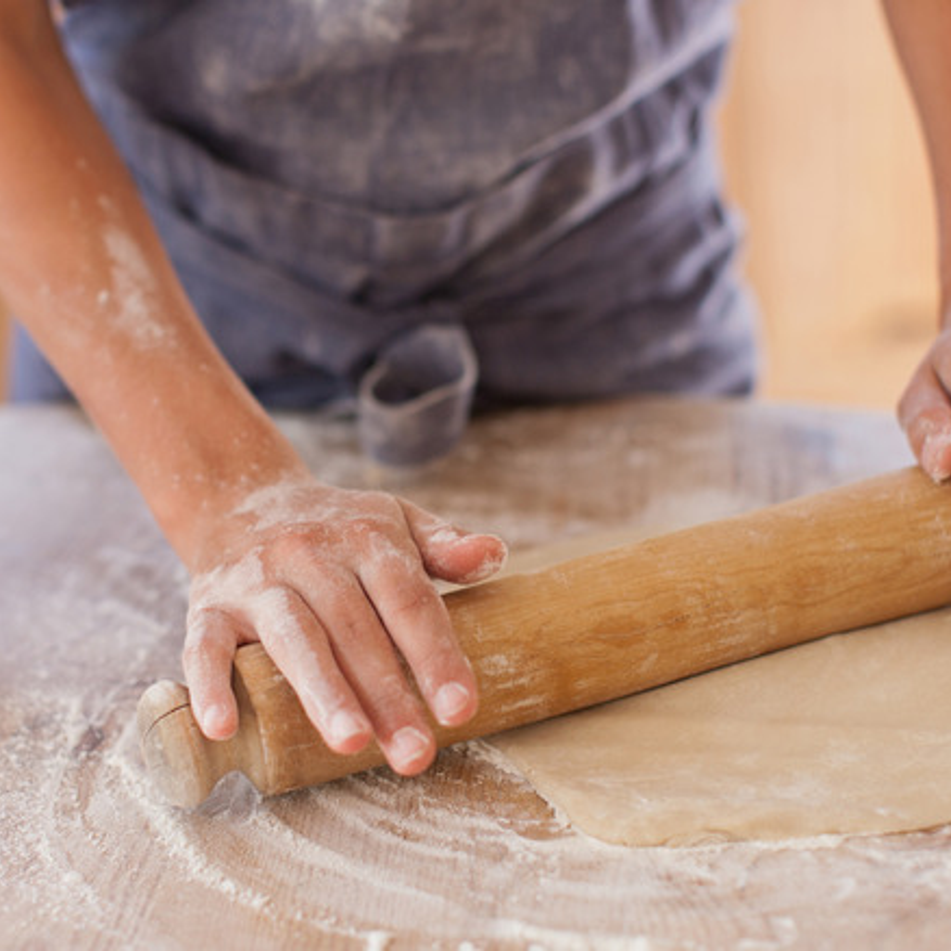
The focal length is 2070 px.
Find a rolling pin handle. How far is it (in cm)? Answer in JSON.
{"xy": [183, 747], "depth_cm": 67.6}
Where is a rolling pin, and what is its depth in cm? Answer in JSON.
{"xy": [658, 611], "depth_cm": 72.3}
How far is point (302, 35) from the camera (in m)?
0.90
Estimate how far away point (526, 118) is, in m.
0.93
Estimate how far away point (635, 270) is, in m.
1.02
